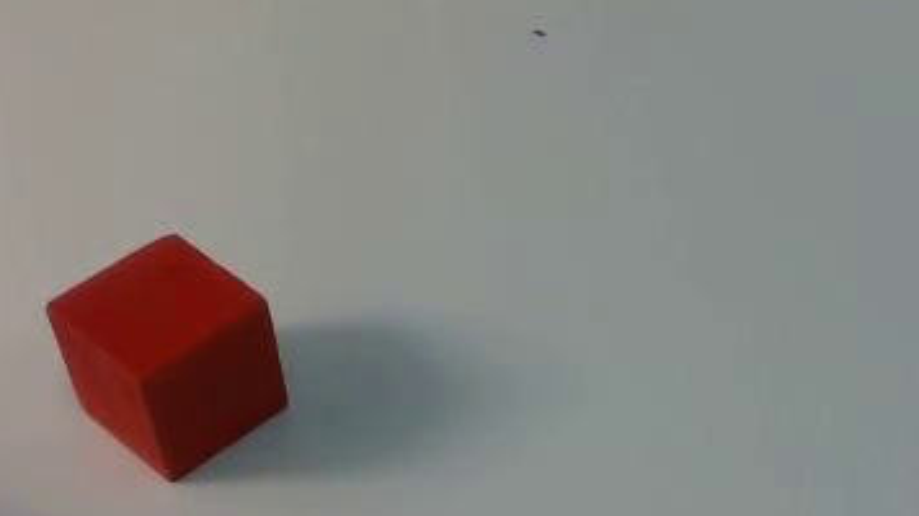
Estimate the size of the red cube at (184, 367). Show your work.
True size ≈ 6.5 cm
Opposite edges: (116, 264), (231, 439)
Size in the image = √((231 − 116)² + (439 − 264)²) = 209 px
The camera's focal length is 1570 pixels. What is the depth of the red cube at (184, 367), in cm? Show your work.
Distance from the camera = focal length × true size / size in the image = 1570 × 6.5 / 209 = 48.8 cm
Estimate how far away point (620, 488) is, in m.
0.506
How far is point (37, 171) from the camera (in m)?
0.614
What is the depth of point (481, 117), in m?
0.636
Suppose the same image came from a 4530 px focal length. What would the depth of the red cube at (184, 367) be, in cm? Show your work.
Distance from the camera = focal length × true size / size in the image = 4530 × 6.5 / 209 = 140.9 cm
